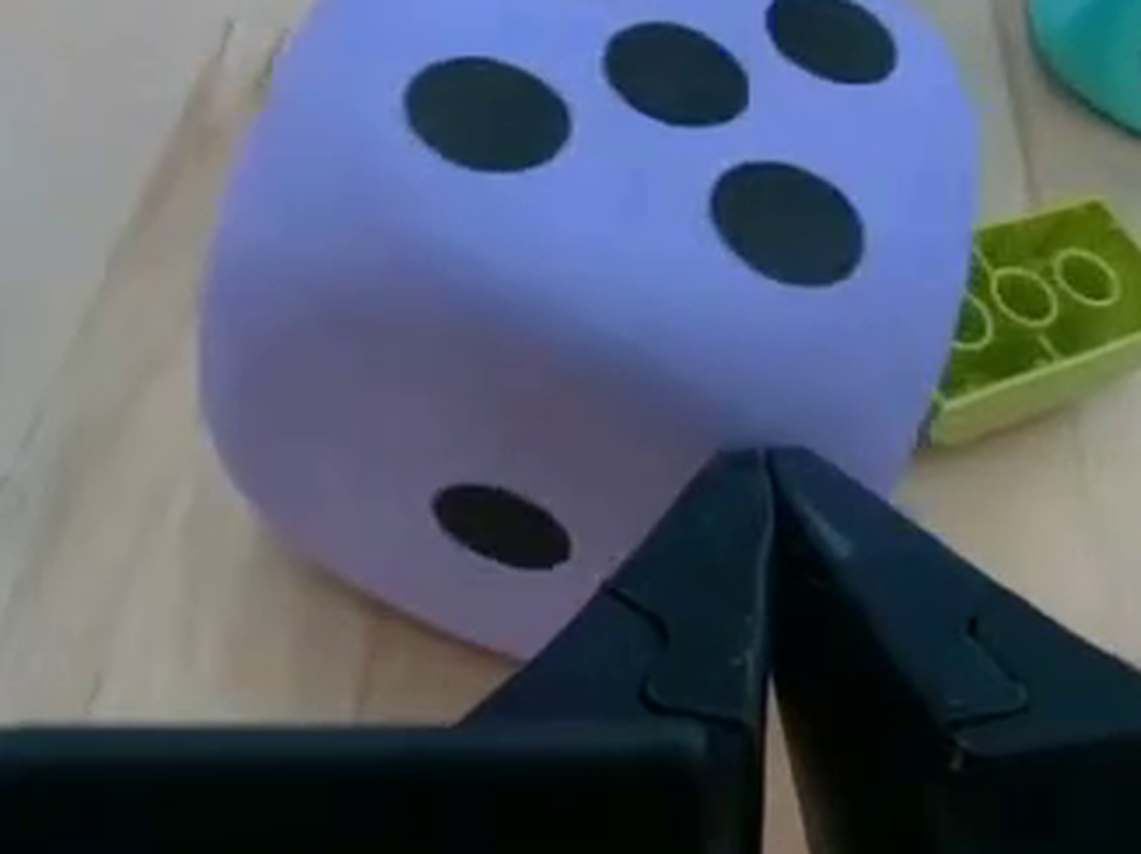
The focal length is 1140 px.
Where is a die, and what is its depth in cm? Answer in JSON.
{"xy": [589, 260], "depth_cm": 10.6}
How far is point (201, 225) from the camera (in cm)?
19.5
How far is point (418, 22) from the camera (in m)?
0.120
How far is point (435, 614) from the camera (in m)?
0.144
